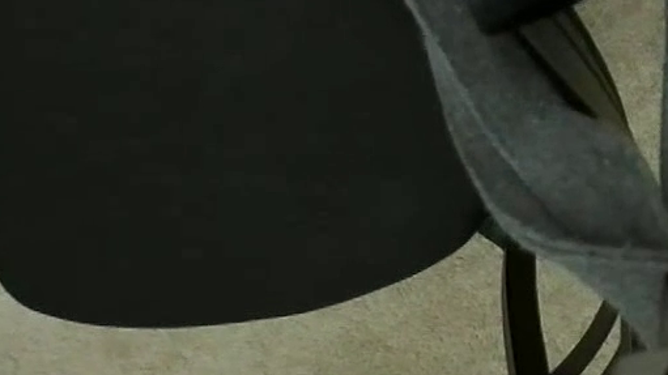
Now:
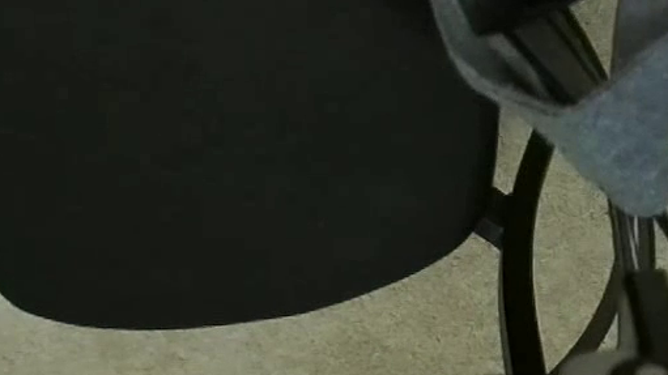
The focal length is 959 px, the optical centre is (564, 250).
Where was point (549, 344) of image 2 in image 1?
[552, 344]
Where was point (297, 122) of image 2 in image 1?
[302, 121]
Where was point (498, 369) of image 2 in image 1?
[501, 369]
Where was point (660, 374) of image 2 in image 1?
on the gripper
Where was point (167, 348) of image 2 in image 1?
[171, 347]
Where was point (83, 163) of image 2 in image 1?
[89, 162]
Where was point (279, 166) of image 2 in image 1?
[284, 165]
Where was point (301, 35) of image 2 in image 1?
[306, 35]
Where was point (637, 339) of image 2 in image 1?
on the gripper
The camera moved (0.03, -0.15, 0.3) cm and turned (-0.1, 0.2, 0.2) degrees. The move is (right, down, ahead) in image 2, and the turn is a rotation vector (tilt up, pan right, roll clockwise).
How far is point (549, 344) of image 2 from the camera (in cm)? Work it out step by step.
Same point in image 1: (552, 344)
Lens distortion: small
Without the rotation = (552, 344) rotated by (0.1, -0.2, -0.2) degrees = (549, 342)
Disparity in y = 342 − 344 = -2 px, too small to triangulate
Depth by eye ≈ 142.6 cm
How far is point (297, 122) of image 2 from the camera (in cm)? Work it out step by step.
Same point in image 1: (302, 121)
Lens distortion: small
Without the rotation = (302, 121) rotated by (0.1, -0.2, -0.2) degrees = (298, 120)
Disparity in y = 120 − 122 = -2 px, too small to triangulate
Depth by eye ≈ 67.6 cm
